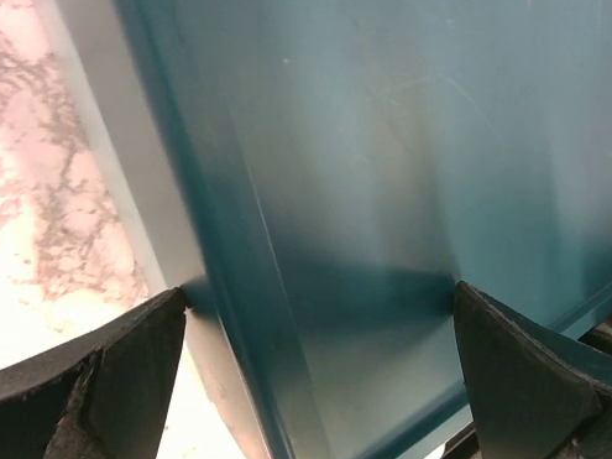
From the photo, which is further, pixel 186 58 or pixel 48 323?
pixel 48 323

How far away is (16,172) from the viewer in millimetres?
224

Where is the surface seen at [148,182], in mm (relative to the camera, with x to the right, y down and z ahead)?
(-42, -12, 130)

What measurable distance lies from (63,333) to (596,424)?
0.243 m

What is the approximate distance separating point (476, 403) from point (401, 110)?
80mm

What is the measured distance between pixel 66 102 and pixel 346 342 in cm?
18.0

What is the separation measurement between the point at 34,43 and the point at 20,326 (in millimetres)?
131

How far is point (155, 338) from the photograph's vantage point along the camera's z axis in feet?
0.396

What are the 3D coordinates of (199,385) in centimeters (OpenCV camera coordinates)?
(-6.3, 9.2, 28.8)

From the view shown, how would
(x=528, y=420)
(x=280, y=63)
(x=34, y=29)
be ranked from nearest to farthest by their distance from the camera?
1. (x=528, y=420)
2. (x=280, y=63)
3. (x=34, y=29)

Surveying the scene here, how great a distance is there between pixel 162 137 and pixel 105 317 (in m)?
0.181

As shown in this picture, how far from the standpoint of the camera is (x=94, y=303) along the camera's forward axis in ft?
0.822

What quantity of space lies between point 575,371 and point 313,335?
0.064 meters

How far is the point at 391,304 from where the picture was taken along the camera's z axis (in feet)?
0.448

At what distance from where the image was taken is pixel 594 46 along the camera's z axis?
162mm

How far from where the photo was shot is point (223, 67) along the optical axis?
0.105 meters

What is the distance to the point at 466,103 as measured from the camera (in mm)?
139

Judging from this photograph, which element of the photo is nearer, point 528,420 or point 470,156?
point 528,420

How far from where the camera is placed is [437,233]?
14.0 cm

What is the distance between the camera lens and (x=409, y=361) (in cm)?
14.3

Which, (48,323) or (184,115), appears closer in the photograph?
(184,115)

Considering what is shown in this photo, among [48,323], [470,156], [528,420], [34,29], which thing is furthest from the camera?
[48,323]

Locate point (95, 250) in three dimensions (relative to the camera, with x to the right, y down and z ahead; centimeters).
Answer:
(-10.5, 1.1, 24.6)
